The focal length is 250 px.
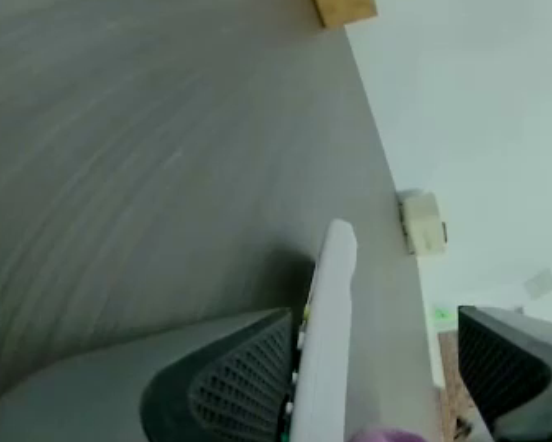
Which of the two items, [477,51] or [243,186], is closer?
[243,186]

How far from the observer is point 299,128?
0.19m

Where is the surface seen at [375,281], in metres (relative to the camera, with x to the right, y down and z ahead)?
(0.122, 0.082, 0.299)

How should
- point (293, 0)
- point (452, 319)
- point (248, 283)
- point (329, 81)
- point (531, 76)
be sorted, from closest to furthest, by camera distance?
1. point (248, 283)
2. point (293, 0)
3. point (329, 81)
4. point (531, 76)
5. point (452, 319)

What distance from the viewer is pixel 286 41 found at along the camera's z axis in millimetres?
187

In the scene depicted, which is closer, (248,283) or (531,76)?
(248,283)

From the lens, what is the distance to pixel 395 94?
1.772 feet

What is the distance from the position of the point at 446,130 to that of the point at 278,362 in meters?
0.74

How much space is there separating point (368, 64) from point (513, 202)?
81.0 cm

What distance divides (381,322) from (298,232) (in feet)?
0.69

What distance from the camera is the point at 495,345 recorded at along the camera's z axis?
0.157 feet

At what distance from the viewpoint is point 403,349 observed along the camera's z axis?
36.6 centimetres

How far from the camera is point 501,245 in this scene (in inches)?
35.04

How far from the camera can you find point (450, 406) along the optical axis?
3.871ft

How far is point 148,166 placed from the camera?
0.08m

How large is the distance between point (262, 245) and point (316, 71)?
21.4 centimetres

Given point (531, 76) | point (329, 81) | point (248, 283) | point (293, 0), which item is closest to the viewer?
point (248, 283)

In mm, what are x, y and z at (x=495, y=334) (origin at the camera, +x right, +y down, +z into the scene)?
(57, 35, 48)

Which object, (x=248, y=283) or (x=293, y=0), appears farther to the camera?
(x=293, y=0)

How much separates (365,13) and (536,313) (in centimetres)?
202.7

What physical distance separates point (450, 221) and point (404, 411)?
0.82 metres

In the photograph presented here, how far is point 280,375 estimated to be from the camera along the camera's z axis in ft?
0.28

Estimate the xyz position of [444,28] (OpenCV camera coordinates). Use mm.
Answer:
(348, -449, 374)
